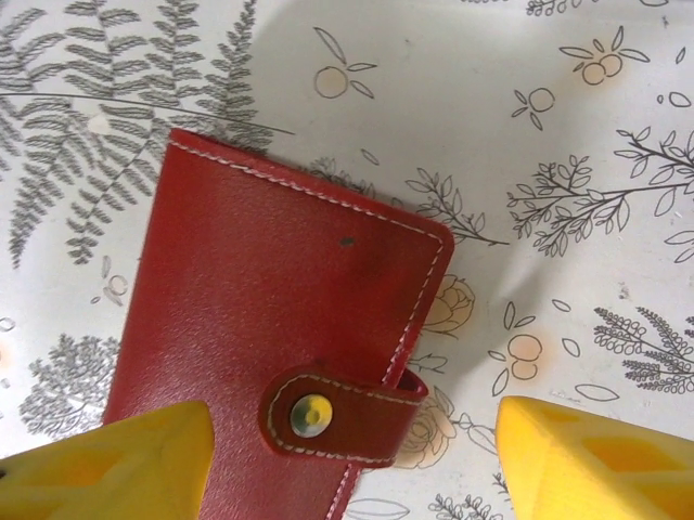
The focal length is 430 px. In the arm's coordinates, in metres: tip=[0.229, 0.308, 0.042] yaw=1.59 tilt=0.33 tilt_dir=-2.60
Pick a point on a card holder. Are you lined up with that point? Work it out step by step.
Card holder: at (271, 314)
Spot straight below the gripper: (358, 412)
Error right in the image ~ -0.022 m
Error up in the image ~ 0.021 m
Image right, in the arm's axes = (cos(yaw), sin(yaw)) = (cos(1.59), sin(1.59)) = (-0.019, 1.000)
Image up, in the arm's axes = (-sin(yaw), cos(yaw)) = (-1.000, -0.019)
Move = error right * image right + error up * image up = -0.022 * (-0.019, 1.000) + 0.021 * (-1.000, -0.019) = (-0.021, -0.022) m
Goal = tip + move = (0.229, 0.308) + (-0.021, -0.022) = (0.208, 0.286) m
Length of the move = sqrt((-0.021)**2 + (-0.022)**2) = 0.030 m
Lined up (within 0.02 m)? 0.030 >= 0.02, so no
